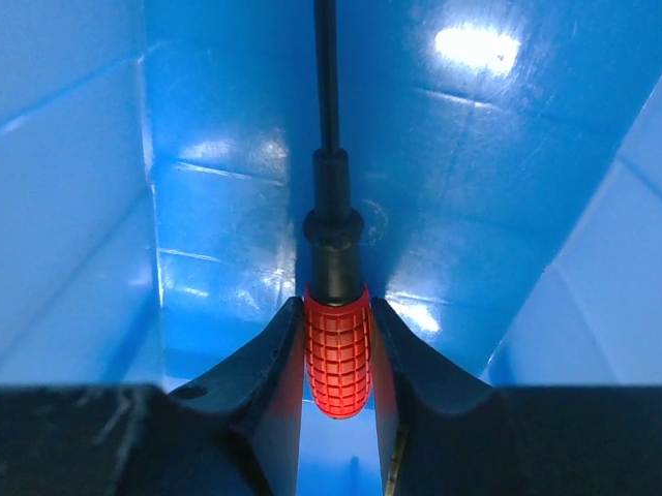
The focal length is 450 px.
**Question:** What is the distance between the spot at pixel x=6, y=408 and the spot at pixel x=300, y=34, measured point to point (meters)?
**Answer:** Estimated: 0.101 m.

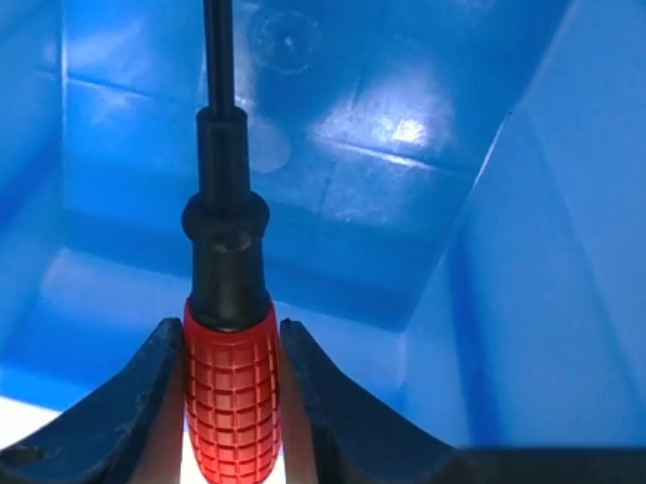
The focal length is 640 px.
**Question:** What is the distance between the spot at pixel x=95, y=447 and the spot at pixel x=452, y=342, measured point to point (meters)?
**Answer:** Estimated: 0.130 m.

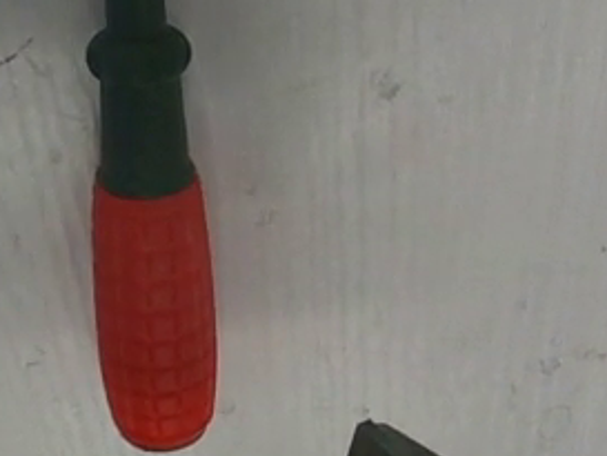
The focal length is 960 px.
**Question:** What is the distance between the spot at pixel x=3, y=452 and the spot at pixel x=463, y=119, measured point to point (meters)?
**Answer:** Estimated: 0.120 m.

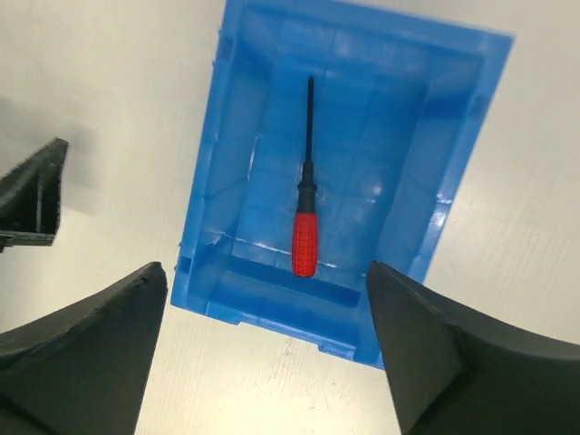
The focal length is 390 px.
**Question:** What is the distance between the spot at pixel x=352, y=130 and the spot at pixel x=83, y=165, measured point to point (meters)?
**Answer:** Estimated: 0.256 m.

